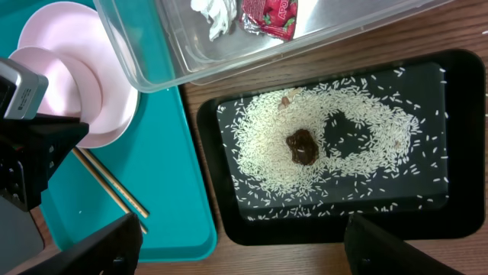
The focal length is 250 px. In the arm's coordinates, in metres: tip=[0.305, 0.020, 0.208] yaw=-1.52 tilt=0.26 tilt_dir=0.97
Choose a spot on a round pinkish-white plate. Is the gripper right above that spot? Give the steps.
Round pinkish-white plate: pixel (63, 30)
Spot straight below the gripper: (278, 119)
Gap right in the picture ~ -0.286 m
Gap up in the picture ~ 0.105 m
Picture right, in the arm's axes = (cos(yaw), sin(yaw)) = (cos(-1.52), sin(-1.52)) = (0.051, -0.999)
Picture up, in the arm's axes = (-sin(yaw), cos(yaw)) = (0.999, 0.051)
Move = gap right * picture right + gap up * picture up = -0.286 * (0.051, -0.999) + 0.105 * (0.999, 0.051) = (0.090, 0.291) m
New position = tip + move = (0.305, 0.020) + (0.090, 0.291) = (0.395, 0.311) m
Distance to move = sqrt(0.090**2 + 0.291**2) = 0.305 m
Lined up (within 0.02 m)? 0.305 >= 0.02, so no
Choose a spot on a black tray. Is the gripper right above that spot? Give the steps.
Black tray: pixel (450, 218)
Spot straight below the gripper: (278, 119)
Gap right in the picture ~ 0.195 m
Gap up in the picture ~ -0.100 m
Picture right, in the arm's axes = (cos(yaw), sin(yaw)) = (cos(-1.52), sin(-1.52)) = (0.051, -0.999)
Picture up, in the arm's axes = (-sin(yaw), cos(yaw)) = (0.999, 0.051)
Move = gap right * picture right + gap up * picture up = 0.195 * (0.051, -0.999) + (-0.100) * (0.999, 0.051) = (-0.090, -0.200) m
New position = tip + move = (0.305, 0.020) + (-0.090, -0.200) = (0.215, -0.180) m
Distance to move = sqrt((-0.090)**2 + (-0.200)**2) = 0.219 m
Lined up (within 0.02 m)? 0.219 >= 0.02, so no
